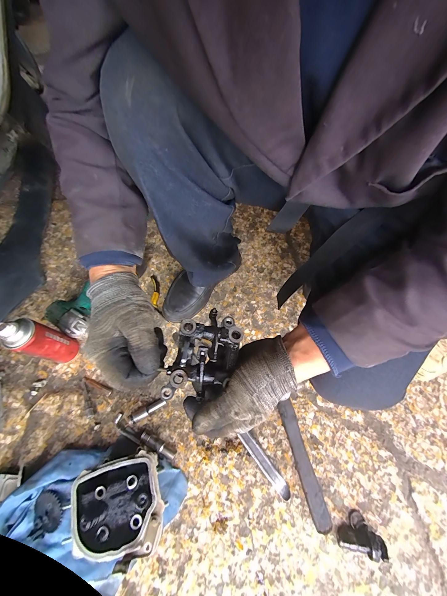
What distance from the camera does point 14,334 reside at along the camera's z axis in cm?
38.6

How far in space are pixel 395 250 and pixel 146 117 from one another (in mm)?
269

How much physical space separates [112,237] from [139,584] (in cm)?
54.8

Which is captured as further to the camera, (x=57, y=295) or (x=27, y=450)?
(x=57, y=295)

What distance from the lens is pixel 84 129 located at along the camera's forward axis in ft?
0.80

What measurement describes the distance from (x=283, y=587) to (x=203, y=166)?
0.64 metres

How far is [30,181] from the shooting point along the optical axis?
73.2 centimetres

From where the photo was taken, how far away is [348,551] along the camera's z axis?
390 millimetres

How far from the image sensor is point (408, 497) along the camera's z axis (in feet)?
1.39

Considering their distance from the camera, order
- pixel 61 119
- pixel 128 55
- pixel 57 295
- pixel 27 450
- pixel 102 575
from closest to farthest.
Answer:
1. pixel 128 55
2. pixel 61 119
3. pixel 102 575
4. pixel 27 450
5. pixel 57 295

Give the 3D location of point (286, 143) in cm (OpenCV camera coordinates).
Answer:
(4.9, -12.1, 17.8)

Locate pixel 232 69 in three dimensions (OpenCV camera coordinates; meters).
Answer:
(0.006, -0.138, 0.137)

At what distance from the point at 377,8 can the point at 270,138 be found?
0.07 m

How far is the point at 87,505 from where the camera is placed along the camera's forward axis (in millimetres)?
369

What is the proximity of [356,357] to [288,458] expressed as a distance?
35.0 cm

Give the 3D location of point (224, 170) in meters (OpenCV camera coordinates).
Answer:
(0.001, -0.139, 0.246)

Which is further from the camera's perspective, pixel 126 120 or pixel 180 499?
pixel 180 499

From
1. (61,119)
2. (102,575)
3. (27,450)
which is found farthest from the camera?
(27,450)

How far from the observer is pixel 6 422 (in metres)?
0.46

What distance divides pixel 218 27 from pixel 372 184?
5.73 inches

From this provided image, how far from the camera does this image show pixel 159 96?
0.586 ft

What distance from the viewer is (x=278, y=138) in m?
0.17

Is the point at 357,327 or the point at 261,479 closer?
the point at 357,327
